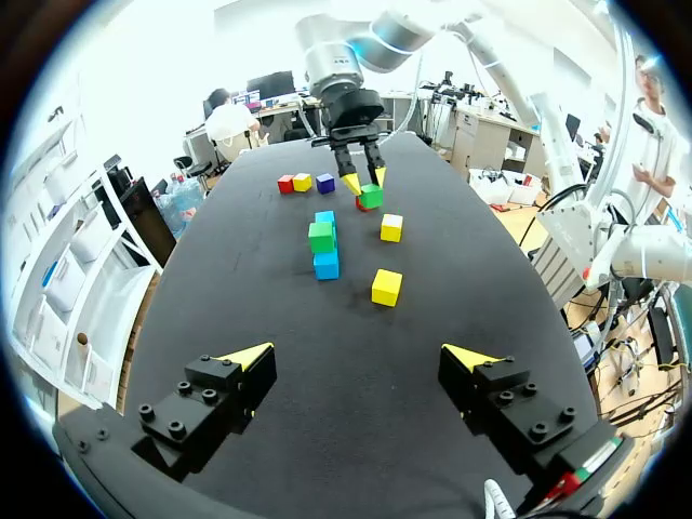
[request] Reading the image from its top edge downward, does the purple cube at pixel (325, 181) come before the yellow cube at pixel (387, 281)?
[reply] yes
[request] To bring the camera into contact with one of the purple cube at pixel (325, 181) or the yellow cube at pixel (387, 281), which needs less travel?
[reply] the yellow cube
